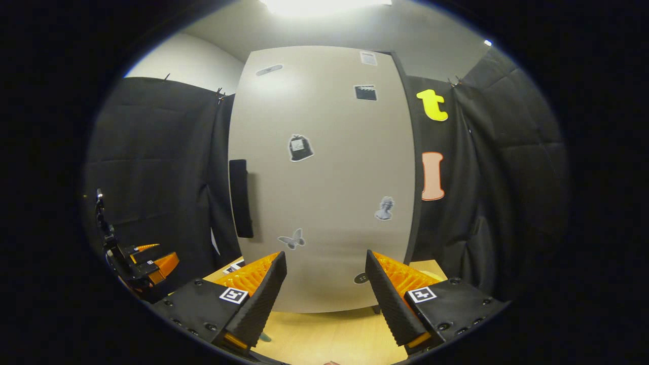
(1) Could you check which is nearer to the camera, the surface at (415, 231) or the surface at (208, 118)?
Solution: surface at (415, 231)
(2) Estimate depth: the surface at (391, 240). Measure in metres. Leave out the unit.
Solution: 0.287
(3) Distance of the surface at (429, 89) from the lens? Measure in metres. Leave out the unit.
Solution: 0.705
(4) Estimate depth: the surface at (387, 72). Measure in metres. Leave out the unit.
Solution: 0.254
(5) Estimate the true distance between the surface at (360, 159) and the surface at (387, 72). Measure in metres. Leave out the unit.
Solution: 0.247
